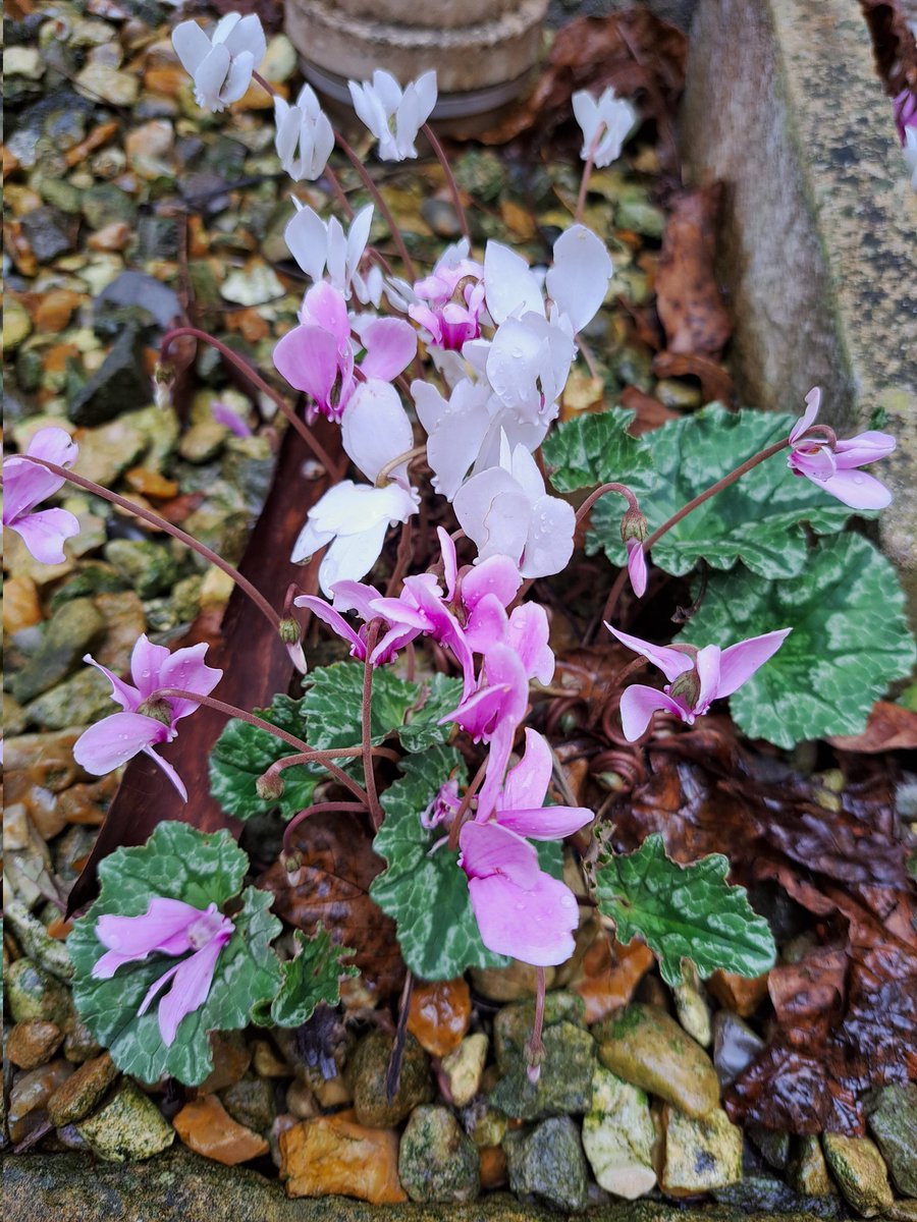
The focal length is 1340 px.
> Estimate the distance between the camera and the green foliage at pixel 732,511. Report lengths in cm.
From the viewpoint of this photo, the green foliage at pixel 732,511 is 32.2 centimetres away.
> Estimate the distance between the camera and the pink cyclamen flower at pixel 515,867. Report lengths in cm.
From the viewpoint of this photo, the pink cyclamen flower at pixel 515,867 is 19.8 centimetres away.
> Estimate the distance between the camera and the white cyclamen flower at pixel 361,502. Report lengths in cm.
From the viewpoint of this photo, the white cyclamen flower at pixel 361,502 is 24.5 centimetres away.
